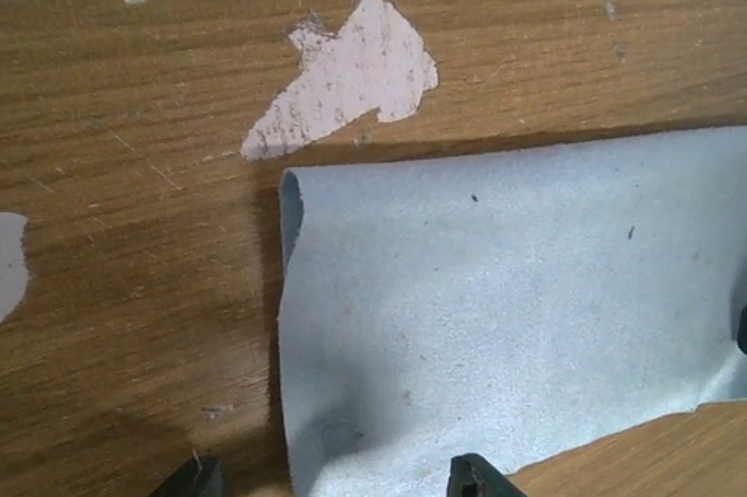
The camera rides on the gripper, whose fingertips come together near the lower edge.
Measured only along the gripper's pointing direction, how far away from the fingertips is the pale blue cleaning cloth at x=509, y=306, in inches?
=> It's 1.1 in.
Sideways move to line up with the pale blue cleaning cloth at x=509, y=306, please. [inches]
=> 1.3 in right or so.
